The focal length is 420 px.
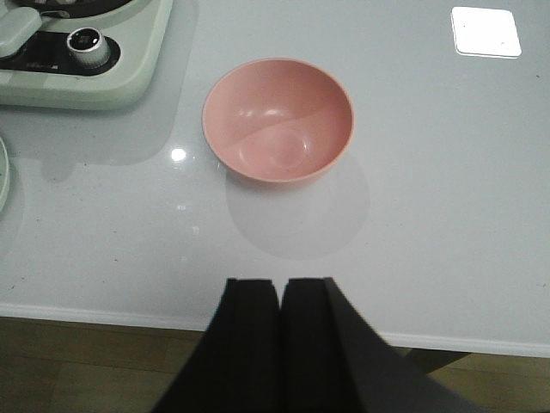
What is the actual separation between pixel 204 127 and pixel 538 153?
336 millimetres

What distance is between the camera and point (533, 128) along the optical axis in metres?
0.45

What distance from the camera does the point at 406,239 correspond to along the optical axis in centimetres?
38.7

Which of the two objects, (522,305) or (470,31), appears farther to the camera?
(470,31)

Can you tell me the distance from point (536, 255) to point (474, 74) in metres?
0.21

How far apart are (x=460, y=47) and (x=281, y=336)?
0.50 metres

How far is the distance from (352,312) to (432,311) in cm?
29.8

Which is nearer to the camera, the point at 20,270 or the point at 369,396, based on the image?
the point at 369,396

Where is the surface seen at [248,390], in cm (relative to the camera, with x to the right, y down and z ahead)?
(-0.4, 3.2, 7.1)

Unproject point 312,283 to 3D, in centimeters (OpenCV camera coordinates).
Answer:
(1.0, 2.3, 11.0)

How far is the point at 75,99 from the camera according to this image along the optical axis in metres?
0.40

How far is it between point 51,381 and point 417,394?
48.37 inches

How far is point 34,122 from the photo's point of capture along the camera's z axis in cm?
43.6

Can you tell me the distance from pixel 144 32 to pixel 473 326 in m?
0.40

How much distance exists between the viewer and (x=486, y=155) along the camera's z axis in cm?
43.1

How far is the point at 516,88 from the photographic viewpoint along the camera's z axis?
47.2 cm

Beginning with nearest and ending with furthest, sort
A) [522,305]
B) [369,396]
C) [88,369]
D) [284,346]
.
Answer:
1. [369,396]
2. [284,346]
3. [522,305]
4. [88,369]

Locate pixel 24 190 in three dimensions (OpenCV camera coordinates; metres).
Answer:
(-0.233, -0.006, 0.401)

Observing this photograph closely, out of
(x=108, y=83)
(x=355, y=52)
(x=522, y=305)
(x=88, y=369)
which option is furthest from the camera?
(x=88, y=369)

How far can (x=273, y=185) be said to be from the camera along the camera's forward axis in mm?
352

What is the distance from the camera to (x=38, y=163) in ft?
1.36

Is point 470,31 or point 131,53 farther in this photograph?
point 470,31

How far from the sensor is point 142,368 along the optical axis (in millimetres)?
1083
